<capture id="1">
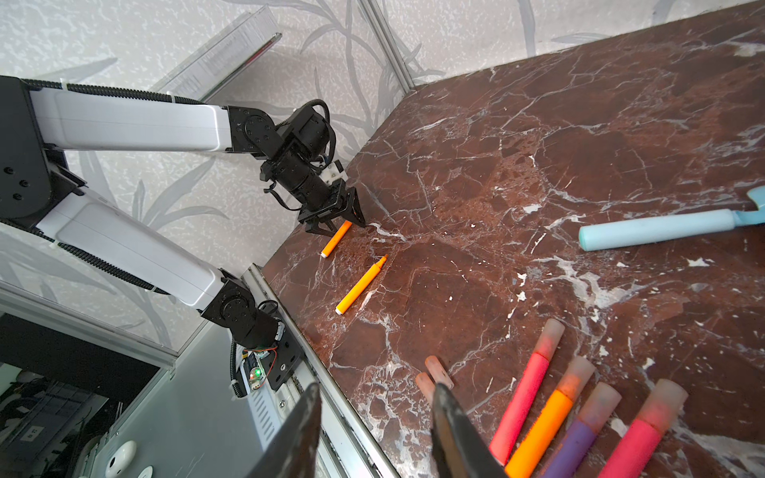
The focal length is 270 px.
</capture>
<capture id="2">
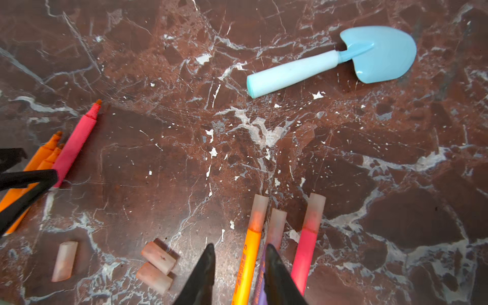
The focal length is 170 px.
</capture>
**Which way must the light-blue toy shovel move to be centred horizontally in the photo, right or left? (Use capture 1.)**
left

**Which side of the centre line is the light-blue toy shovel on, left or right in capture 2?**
right

